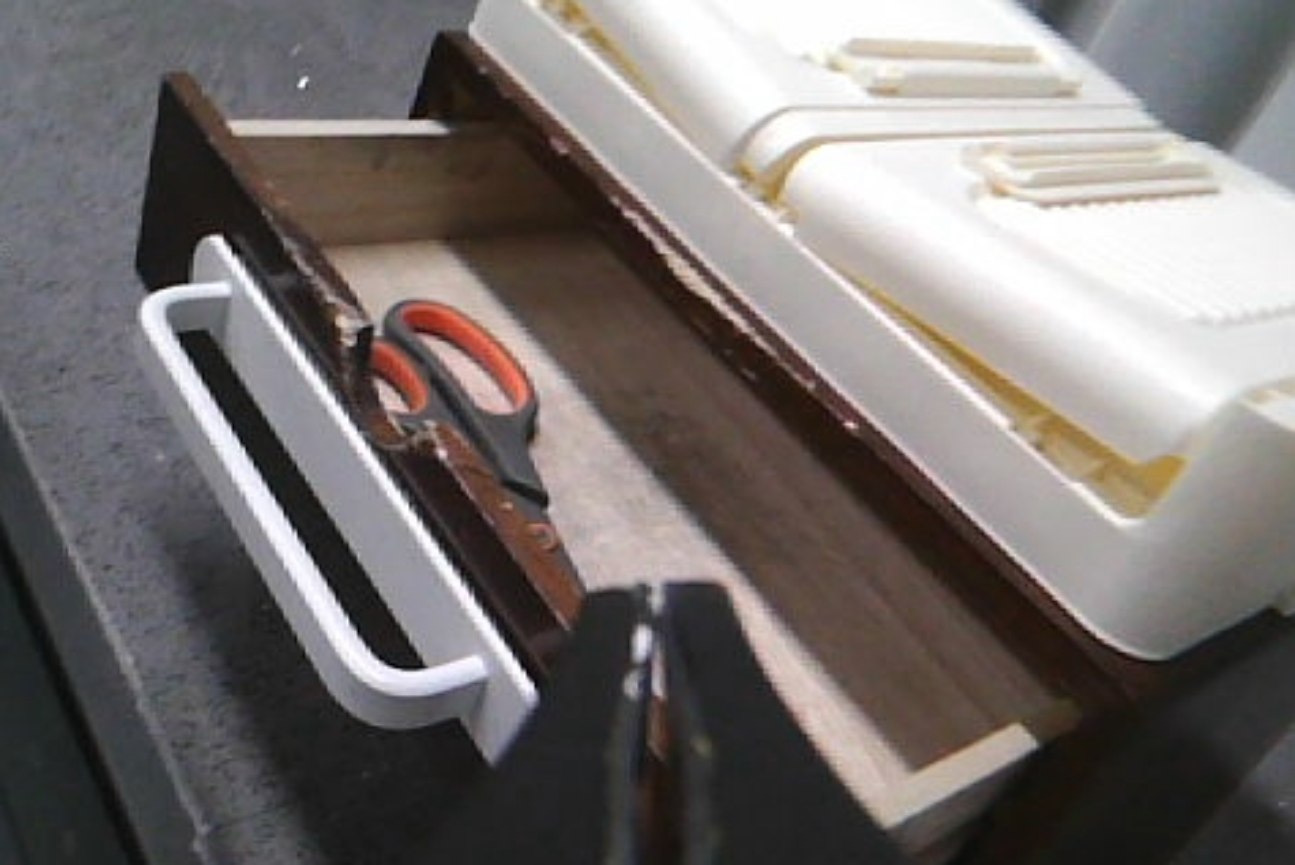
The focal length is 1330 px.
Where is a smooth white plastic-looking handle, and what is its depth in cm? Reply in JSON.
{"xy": [473, 680], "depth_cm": 31.3}
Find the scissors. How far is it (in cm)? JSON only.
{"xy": [407, 358], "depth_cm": 45.6}
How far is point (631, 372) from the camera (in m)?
0.51
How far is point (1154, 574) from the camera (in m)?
0.33
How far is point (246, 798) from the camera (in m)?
0.45
